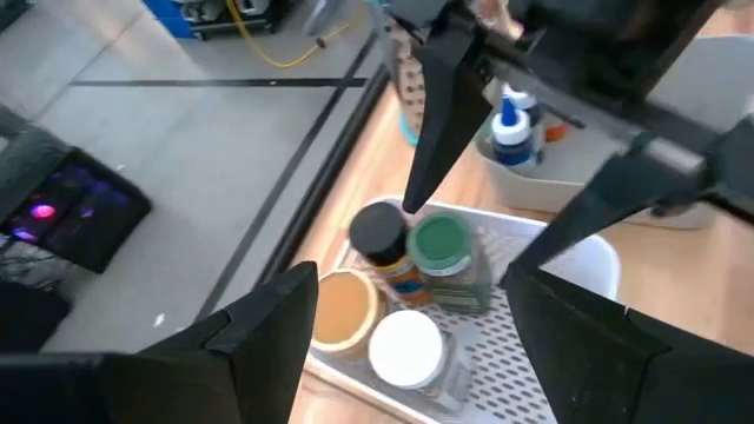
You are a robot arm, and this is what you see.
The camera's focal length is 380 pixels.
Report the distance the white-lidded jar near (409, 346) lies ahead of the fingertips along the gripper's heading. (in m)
0.090

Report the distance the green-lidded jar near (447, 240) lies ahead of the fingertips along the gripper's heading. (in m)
0.139

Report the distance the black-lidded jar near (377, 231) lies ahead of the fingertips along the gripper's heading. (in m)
0.162

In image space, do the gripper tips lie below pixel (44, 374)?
no

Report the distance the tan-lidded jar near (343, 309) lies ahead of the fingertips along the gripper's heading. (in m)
0.121

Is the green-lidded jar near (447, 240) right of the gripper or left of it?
right

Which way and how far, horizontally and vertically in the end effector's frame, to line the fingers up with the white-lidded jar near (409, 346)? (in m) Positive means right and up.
[0.007, -0.096]

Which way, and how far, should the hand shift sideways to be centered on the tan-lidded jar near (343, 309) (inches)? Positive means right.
-1.4

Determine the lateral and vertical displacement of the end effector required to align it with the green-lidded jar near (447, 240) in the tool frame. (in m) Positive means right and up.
[0.034, -0.048]

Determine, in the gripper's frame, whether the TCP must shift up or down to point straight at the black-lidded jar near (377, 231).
down

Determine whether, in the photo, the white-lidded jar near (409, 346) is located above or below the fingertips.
below

